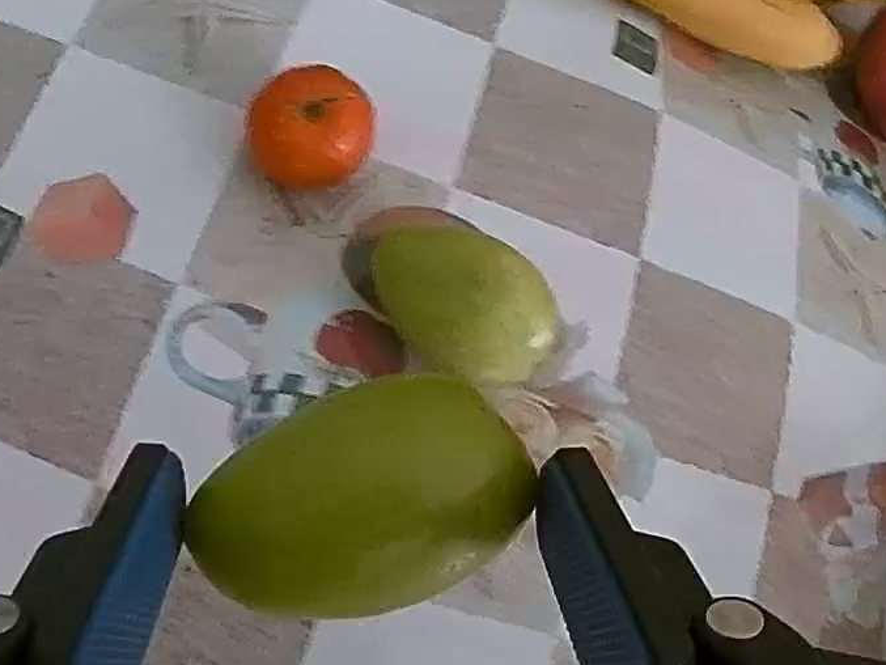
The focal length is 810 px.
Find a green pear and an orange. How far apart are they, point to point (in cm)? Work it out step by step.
Green pear: at (463, 304), depth ≈ 20.7 cm
Orange: at (309, 123), depth ≈ 22.5 cm
Gap across the image ≈ 6.4 cm
Depth gap = 22.5 - 20.7 = 1.8 cm
Total distance = sqrt(gap across the image^2 + depth gap^2) = sqrt(6.4^2 + 1.8^2) = 6.6 cm
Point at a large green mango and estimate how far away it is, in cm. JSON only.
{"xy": [359, 513], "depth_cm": 10.5}
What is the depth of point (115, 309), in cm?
22.3
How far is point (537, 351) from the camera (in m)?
0.212
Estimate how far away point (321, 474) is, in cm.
10.7
